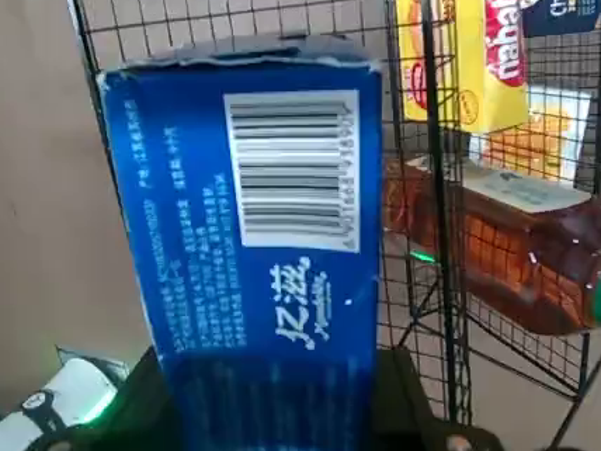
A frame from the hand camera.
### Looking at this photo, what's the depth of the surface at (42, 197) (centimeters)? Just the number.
94.4

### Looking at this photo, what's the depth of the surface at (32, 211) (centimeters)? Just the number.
97.3

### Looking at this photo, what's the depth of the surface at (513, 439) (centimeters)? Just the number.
68.1

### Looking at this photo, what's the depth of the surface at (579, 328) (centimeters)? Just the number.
27.6

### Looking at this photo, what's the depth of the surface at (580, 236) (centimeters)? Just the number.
27.1

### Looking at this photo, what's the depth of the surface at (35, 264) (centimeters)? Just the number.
103.4

